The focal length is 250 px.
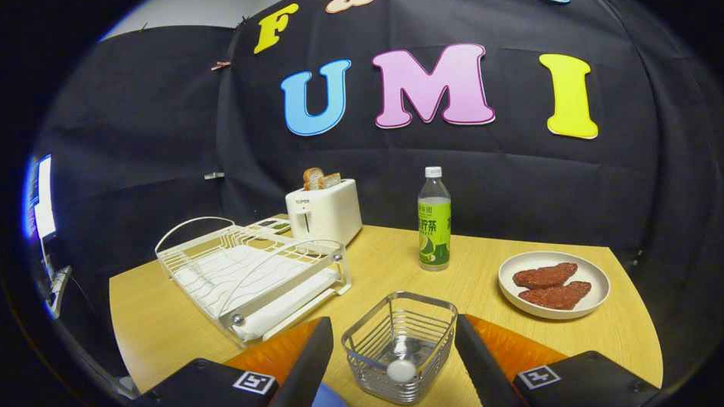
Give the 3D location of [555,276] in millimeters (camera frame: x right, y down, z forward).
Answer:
(315, 135, 305)

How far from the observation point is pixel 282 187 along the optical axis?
40.40 inches

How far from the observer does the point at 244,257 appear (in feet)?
1.849

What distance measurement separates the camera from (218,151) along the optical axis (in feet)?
3.603

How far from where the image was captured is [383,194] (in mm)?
779

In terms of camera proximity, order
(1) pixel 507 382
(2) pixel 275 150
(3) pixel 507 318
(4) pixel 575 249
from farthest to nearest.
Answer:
(2) pixel 275 150 → (4) pixel 575 249 → (3) pixel 507 318 → (1) pixel 507 382

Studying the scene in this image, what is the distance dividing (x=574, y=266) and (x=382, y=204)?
582mm

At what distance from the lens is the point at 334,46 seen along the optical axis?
735mm

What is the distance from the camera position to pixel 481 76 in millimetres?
544

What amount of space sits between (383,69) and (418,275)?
2.211 ft

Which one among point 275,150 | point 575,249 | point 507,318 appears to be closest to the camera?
point 507,318

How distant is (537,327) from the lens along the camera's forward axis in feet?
0.752

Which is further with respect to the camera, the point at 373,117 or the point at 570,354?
the point at 373,117

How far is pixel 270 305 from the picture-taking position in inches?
13.60

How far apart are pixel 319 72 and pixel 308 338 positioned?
0.937 meters

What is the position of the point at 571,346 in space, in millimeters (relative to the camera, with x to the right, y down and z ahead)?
(248, 198, 171)

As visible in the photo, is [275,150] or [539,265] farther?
[275,150]

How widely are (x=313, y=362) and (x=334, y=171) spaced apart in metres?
0.789

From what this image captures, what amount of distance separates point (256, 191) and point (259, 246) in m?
0.535

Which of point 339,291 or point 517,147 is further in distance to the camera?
point 517,147

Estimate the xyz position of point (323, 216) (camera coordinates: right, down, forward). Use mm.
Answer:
(-82, 30, 525)

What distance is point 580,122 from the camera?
0.443m

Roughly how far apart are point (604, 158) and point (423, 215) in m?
0.572
